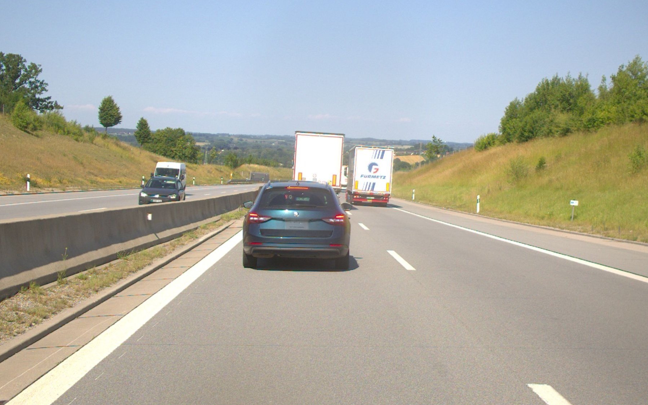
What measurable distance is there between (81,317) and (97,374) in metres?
3.89

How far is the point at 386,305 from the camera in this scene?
15085 mm

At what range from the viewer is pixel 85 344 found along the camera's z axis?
11551 mm

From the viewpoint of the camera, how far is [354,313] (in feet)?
46.6

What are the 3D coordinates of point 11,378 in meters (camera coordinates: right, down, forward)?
(-2.44, 1.36, 9.66)

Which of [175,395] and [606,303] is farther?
[606,303]

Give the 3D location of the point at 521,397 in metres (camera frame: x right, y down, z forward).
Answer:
(1.41, 1.38, 8.84)

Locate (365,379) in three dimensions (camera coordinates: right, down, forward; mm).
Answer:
(321, 1351, 9511)

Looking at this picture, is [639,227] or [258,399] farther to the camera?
[639,227]

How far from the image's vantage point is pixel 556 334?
12.5 metres

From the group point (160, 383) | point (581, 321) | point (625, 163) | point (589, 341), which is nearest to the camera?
point (160, 383)

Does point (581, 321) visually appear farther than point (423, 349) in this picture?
Yes

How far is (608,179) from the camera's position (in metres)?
60.6

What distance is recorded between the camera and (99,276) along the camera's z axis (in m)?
17.7

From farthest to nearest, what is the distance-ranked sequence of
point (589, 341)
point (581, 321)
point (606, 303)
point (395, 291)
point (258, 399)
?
point (395, 291) → point (606, 303) → point (581, 321) → point (589, 341) → point (258, 399)

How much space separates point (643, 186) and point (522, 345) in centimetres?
4307

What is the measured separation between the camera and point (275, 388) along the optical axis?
912 cm

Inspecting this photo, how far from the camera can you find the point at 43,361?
34.6 feet

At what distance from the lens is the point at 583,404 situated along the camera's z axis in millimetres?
8562

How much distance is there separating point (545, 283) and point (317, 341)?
794 centimetres

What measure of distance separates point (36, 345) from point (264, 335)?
7.19 feet

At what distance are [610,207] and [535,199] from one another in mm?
18742

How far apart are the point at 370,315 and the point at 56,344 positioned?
390 centimetres
